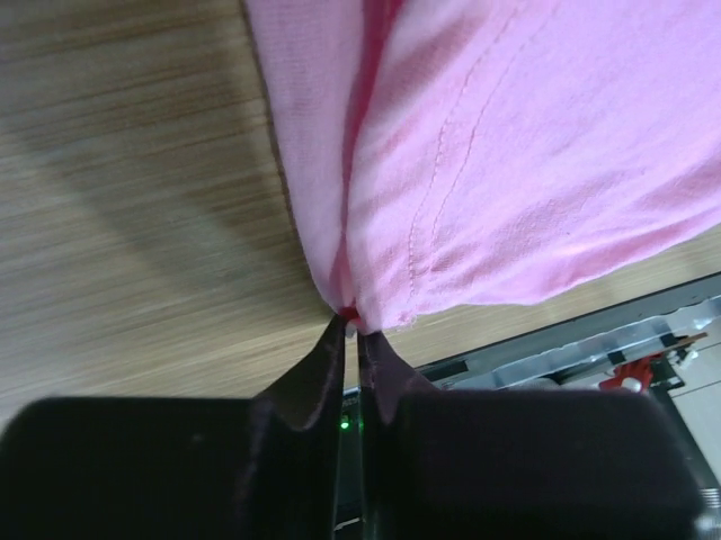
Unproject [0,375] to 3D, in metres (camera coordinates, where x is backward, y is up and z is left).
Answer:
(-0.109, -0.026, 0.090)

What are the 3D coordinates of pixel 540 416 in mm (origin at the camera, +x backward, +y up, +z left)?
(-33, -11, -14)

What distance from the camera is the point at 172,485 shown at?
30 millimetres

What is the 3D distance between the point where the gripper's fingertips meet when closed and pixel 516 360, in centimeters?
30.0

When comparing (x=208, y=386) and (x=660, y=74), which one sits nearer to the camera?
(x=660, y=74)

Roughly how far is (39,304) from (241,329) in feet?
0.182

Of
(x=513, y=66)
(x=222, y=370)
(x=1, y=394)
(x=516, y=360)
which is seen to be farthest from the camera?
(x=516, y=360)

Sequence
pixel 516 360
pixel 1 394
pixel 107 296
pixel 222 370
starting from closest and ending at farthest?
pixel 107 296 < pixel 1 394 < pixel 222 370 < pixel 516 360

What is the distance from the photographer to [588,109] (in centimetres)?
7.6

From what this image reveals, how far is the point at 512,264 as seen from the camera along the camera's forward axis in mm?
120

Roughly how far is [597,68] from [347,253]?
0.184 feet

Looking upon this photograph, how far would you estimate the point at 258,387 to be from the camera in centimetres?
21.4

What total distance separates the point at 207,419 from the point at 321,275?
0.072 meters

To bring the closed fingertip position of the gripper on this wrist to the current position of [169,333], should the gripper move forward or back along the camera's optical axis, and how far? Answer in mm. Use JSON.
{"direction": "back", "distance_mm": 31}

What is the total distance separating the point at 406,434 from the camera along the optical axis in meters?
0.037

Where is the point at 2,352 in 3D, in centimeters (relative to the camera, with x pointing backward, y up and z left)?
(-9.8, -1.8, 8.1)

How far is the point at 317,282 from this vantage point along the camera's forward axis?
0.108 meters

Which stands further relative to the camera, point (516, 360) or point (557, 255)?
point (516, 360)

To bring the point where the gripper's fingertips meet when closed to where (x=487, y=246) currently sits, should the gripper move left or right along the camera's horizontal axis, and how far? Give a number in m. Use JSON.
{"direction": "right", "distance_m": 0.035}

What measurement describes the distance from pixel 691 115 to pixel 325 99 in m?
0.074

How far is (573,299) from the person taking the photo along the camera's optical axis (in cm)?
25.9

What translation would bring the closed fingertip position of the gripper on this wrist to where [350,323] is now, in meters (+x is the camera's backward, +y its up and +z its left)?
(0.016, 0.003, 0.000)

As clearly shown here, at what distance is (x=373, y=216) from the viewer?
86 mm

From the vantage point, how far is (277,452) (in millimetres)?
41

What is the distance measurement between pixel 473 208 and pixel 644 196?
0.050m

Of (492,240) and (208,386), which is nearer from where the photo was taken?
(492,240)

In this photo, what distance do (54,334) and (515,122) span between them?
0.105 m
